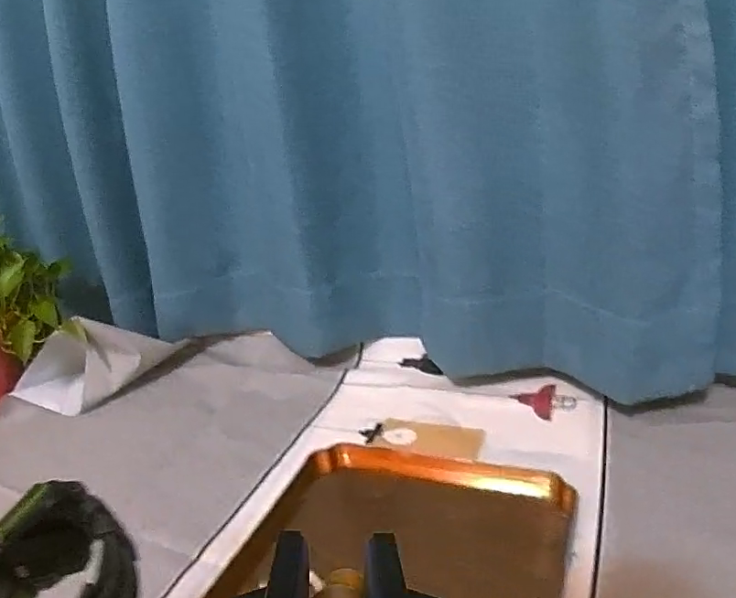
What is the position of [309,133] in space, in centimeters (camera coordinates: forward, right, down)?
(63.8, -6.5, -19.4)

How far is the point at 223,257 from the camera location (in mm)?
783

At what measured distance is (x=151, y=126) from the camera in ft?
2.242

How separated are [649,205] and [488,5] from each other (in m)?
0.241

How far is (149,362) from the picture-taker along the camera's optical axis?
75.8cm

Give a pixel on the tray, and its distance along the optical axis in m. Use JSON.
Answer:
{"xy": [440, 468], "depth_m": 0.498}

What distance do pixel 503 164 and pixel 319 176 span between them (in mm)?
221

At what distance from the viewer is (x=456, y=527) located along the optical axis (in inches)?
17.03

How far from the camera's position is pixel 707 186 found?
1.482 ft

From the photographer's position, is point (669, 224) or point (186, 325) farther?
point (186, 325)

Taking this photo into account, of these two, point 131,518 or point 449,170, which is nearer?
point 131,518

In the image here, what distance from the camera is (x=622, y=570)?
355 mm

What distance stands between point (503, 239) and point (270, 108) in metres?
0.299

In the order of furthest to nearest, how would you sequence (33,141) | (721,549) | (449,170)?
1. (33,141)
2. (449,170)
3. (721,549)

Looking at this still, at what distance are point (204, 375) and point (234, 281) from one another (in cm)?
14.1

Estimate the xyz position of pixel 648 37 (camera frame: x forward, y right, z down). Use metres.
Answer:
(0.417, 0.246, -0.240)

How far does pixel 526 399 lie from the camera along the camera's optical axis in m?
0.608

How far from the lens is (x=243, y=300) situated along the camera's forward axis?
80.0cm

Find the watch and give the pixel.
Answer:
[83, 569]
